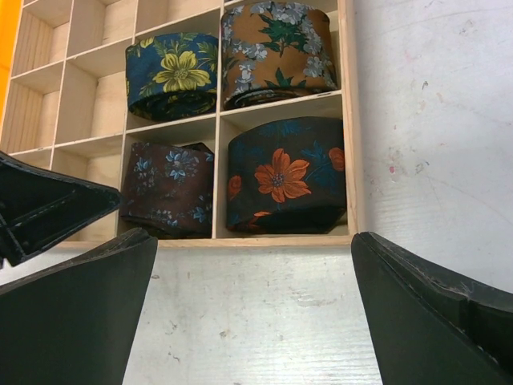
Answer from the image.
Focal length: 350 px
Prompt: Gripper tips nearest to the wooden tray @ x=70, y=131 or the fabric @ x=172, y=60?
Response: The fabric is nearer.

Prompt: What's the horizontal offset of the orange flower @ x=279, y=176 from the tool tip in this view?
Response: 18 millimetres right, approximately.

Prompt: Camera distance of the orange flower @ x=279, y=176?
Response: 248 millimetres, roughly.

